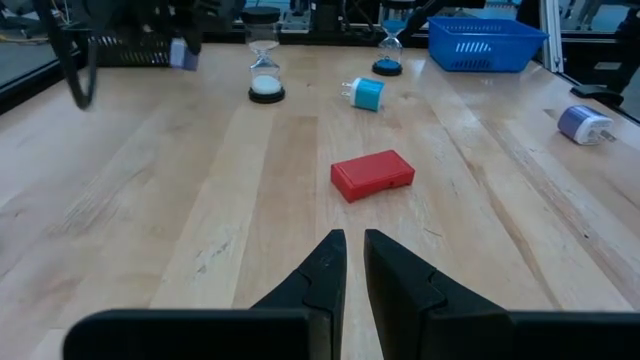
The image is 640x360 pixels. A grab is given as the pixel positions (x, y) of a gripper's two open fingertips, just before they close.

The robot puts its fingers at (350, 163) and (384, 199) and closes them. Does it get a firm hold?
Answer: Yes

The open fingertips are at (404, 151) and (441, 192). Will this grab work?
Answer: No

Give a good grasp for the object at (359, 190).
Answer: [[359, 153], [421, 200]]

